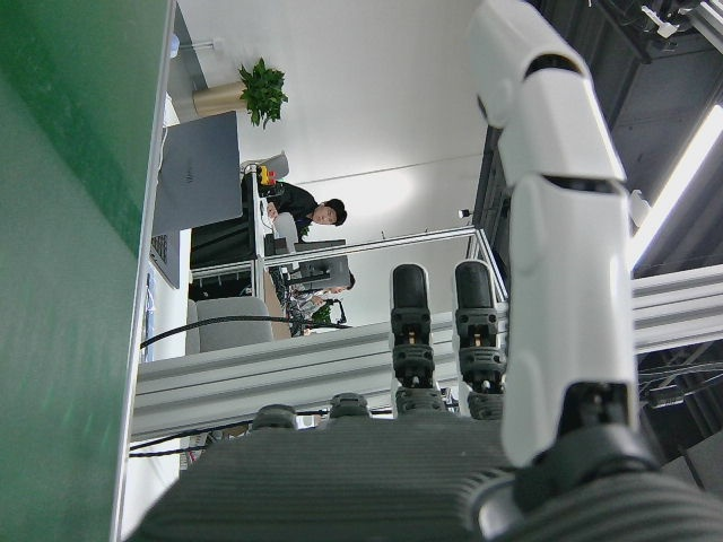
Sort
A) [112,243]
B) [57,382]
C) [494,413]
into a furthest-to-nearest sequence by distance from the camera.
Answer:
1. [112,243]
2. [57,382]
3. [494,413]

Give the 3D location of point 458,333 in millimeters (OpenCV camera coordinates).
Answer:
(39, 24, 214)

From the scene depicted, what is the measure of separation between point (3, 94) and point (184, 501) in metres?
0.219

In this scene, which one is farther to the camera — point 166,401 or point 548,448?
point 166,401

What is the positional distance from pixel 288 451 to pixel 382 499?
2.1cm

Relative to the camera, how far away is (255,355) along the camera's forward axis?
45.9cm

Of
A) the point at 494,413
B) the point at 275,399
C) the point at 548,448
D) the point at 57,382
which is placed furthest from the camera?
the point at 275,399

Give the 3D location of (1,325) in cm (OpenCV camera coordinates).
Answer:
(-13.5, 1.9, 19.5)

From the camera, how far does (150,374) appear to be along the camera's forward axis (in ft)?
1.495

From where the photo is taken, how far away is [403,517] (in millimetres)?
74

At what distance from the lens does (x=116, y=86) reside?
360mm

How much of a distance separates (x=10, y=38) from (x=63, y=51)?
5.4 cm

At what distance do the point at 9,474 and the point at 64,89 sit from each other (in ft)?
0.641

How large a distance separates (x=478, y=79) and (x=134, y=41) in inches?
15.79

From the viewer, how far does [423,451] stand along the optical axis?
0.089 meters

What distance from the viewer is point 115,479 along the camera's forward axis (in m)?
0.267

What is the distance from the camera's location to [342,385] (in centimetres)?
44.2

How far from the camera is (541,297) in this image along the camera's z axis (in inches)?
3.04

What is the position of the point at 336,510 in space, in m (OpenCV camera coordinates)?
(-0.004, 0.034, 0.075)

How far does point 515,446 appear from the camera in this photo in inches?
3.06

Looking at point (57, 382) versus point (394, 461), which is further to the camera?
point (57, 382)
